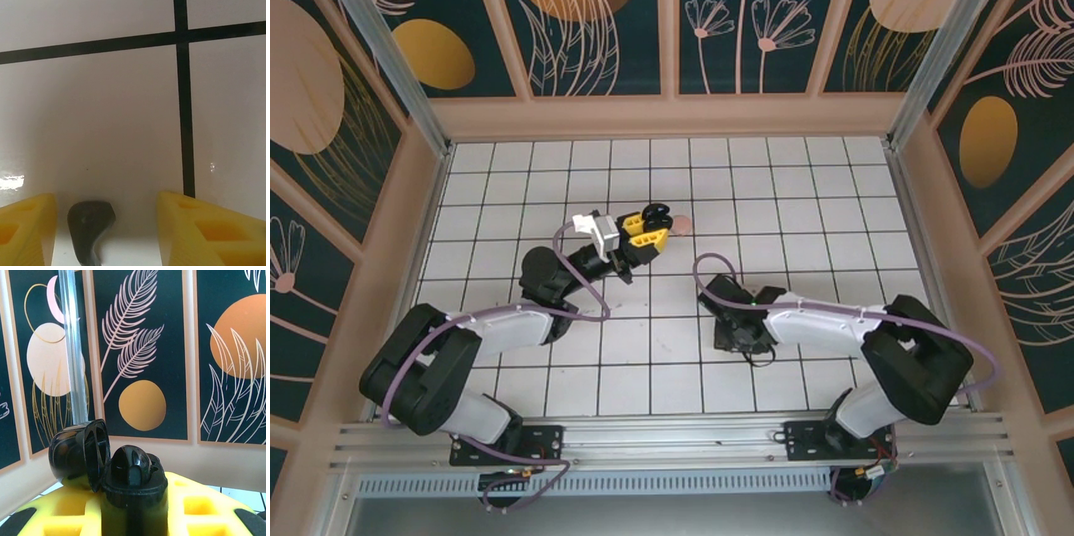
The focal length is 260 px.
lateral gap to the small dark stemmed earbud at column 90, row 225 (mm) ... left: 6
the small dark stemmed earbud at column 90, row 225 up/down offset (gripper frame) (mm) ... down: 4
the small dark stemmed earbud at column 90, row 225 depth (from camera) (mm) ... 90
